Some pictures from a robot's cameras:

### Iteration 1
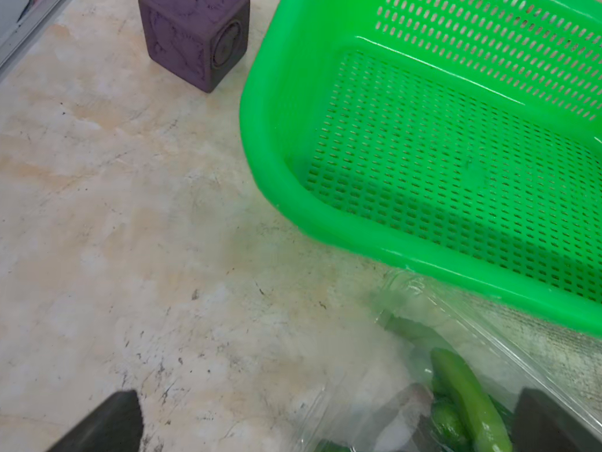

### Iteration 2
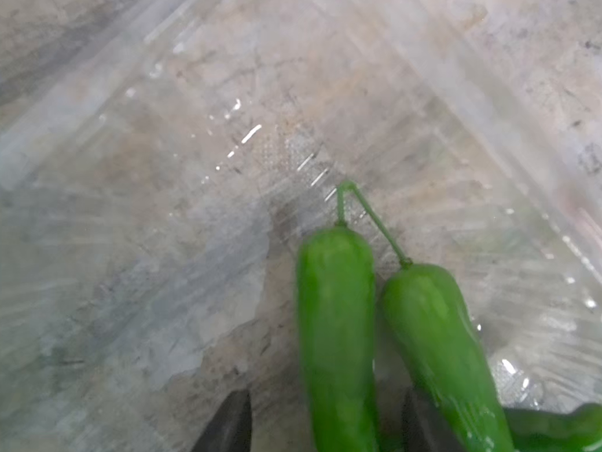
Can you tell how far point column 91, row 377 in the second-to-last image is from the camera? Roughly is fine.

0.23 m

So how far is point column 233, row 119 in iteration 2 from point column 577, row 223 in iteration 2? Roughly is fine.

0.12 m

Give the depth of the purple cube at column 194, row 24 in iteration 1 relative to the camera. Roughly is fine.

0.26 m

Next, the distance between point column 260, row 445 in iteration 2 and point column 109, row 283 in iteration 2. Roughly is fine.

0.06 m

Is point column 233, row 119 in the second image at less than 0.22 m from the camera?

yes

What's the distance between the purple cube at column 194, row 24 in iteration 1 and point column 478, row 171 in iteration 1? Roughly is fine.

0.25 m

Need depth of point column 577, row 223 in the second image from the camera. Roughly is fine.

0.12 m

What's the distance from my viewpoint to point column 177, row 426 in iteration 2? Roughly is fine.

0.12 m

